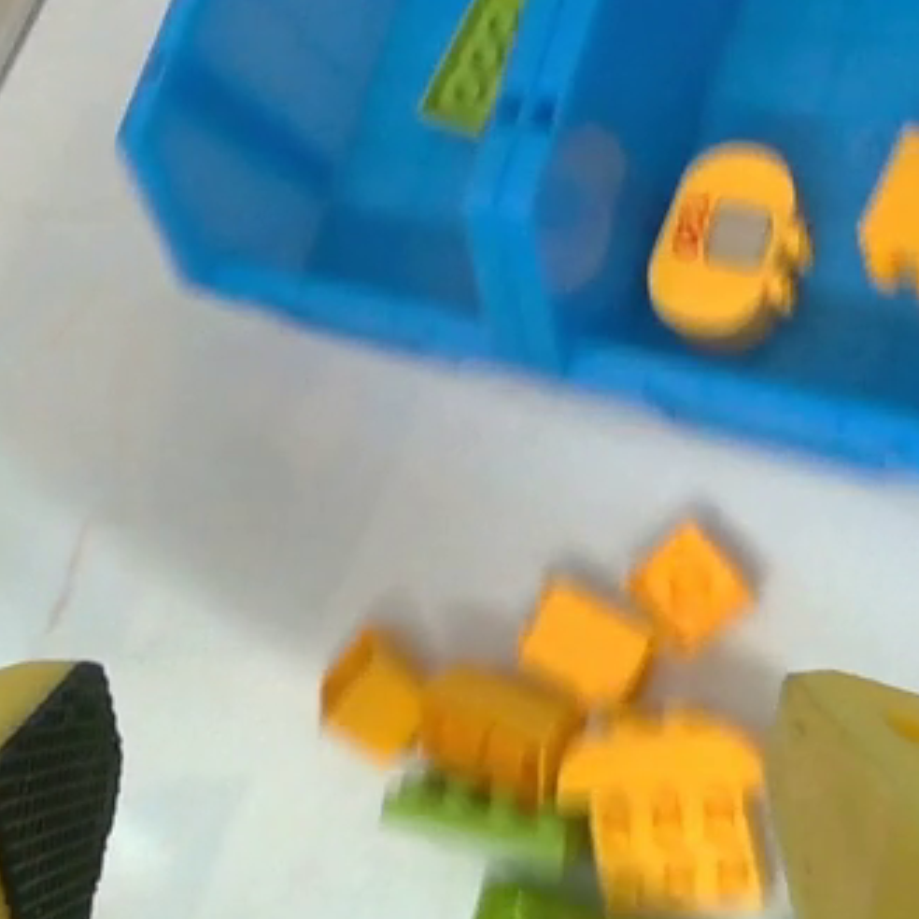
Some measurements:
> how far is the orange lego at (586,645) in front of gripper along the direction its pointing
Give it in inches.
It's 8.1 inches.
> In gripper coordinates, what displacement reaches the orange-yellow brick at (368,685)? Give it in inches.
It's 0.9 inches to the left, 8.2 inches down and 8.3 inches forward.
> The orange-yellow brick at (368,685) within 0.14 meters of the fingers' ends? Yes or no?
no
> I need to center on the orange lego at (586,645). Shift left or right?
right
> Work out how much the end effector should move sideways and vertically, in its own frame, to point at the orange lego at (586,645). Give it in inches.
The in-plane displacement from the gripper axis to the orange lego at (586,645) amounts to 2.0 inches to the right and 7.3 inches down.
